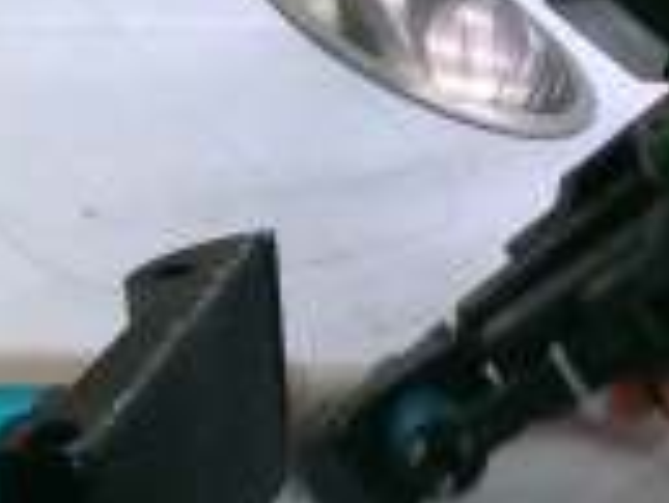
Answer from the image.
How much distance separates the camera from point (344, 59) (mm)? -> 388
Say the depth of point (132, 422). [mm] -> 79
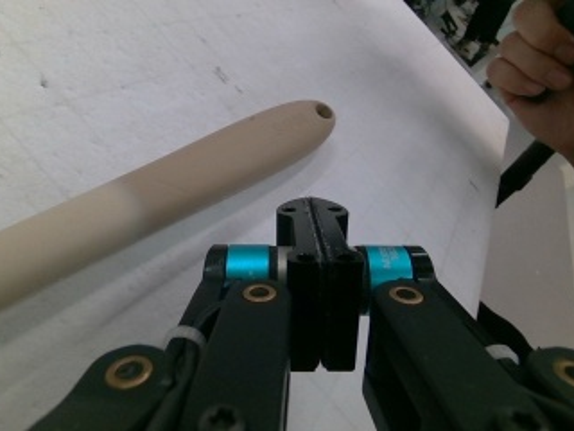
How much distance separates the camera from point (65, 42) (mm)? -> 127
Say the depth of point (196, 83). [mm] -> 157
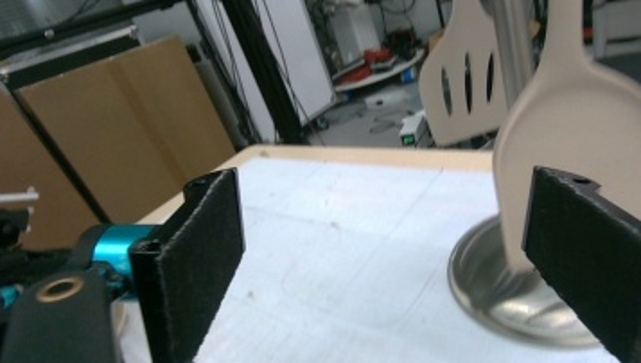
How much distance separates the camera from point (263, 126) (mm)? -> 2217
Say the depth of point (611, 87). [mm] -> 177
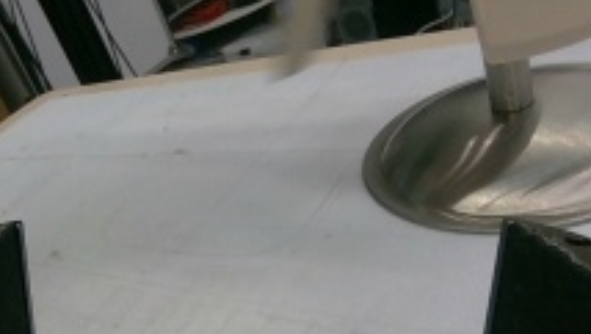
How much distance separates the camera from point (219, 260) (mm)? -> 300
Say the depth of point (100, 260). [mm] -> 334
